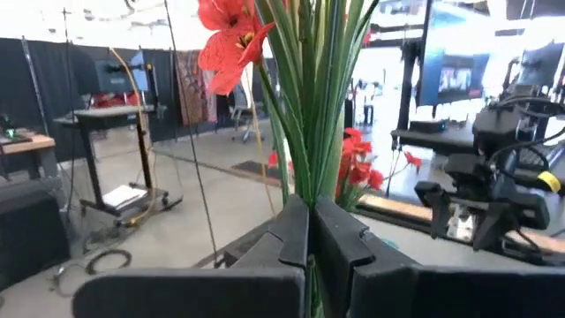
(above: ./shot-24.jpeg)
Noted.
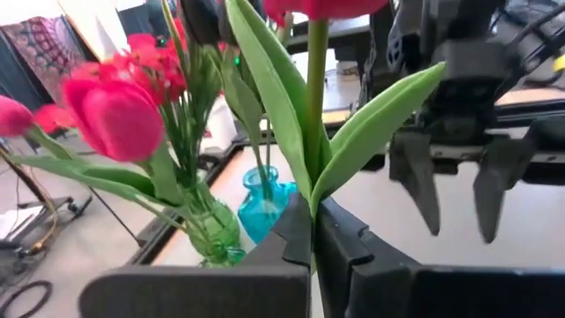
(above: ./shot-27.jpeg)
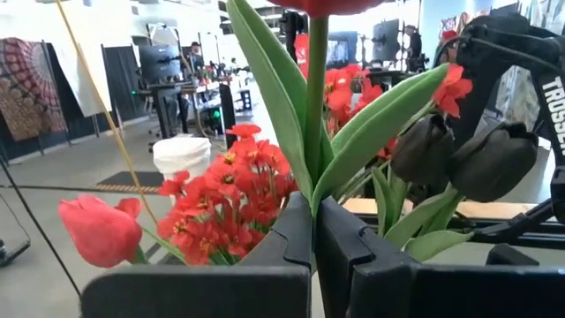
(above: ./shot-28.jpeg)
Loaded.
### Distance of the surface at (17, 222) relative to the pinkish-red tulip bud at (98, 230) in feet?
11.1

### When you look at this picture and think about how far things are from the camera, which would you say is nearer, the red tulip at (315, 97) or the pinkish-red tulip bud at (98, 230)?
red tulip

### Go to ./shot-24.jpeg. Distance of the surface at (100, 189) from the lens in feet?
9.7

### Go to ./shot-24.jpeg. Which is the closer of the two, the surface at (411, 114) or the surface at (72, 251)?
surface at (411, 114)

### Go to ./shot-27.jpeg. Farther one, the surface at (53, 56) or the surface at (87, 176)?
surface at (53, 56)

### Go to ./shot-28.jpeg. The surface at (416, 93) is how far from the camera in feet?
0.3

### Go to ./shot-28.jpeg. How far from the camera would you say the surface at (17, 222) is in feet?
8.4

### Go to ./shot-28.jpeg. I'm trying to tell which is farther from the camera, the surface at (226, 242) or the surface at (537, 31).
surface at (537, 31)

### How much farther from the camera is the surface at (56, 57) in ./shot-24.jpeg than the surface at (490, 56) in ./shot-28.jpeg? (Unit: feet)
8.7

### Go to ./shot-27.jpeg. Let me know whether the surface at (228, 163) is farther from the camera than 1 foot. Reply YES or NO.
YES

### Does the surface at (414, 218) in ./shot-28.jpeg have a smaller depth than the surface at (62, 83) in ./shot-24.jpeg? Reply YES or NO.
YES

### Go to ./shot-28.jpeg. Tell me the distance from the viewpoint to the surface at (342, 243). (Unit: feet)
0.2

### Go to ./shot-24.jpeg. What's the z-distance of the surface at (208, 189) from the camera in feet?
11.7

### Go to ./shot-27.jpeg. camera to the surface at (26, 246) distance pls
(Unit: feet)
7.5

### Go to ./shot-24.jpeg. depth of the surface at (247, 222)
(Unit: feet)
8.9

